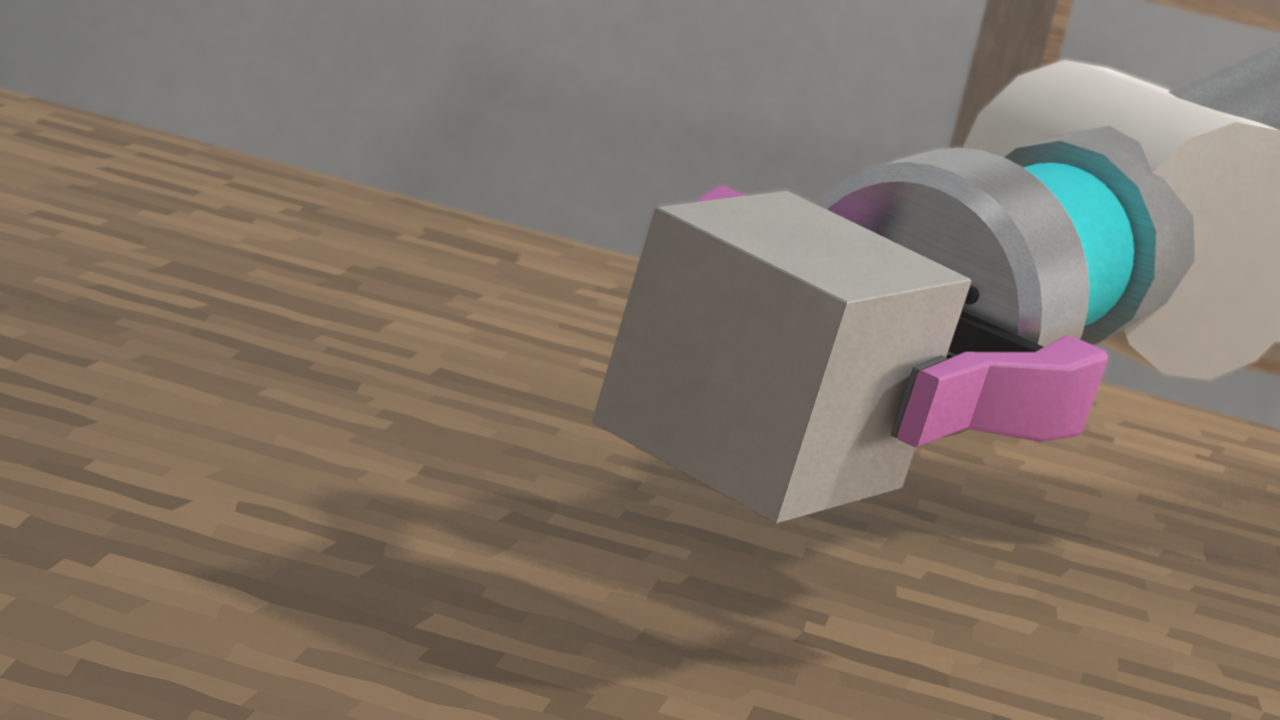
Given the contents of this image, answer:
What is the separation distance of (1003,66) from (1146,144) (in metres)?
1.621

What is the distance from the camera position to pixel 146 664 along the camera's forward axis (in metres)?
0.684

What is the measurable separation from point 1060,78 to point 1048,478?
0.157m

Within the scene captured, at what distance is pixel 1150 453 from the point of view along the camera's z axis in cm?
116.1

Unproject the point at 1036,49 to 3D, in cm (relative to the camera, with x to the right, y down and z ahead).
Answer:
(31.2, -24.4, 243.7)

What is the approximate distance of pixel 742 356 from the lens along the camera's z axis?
73.3cm

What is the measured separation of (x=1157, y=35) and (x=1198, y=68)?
0.253 ft

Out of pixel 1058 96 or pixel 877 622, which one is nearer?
pixel 877 622

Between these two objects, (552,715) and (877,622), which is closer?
(552,715)

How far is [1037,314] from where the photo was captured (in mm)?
812

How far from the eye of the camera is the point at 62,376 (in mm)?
905

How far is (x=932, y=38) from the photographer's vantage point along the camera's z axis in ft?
14.305

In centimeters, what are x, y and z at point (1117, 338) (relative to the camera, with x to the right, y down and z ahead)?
(14.6, -0.7, 94.7)

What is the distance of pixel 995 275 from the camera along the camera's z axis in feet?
2.663

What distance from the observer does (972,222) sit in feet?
2.665

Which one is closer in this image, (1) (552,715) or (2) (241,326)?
(1) (552,715)

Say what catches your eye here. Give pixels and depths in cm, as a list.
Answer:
- block (775,351): 72.8 cm

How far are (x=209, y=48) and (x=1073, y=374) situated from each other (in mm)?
3610
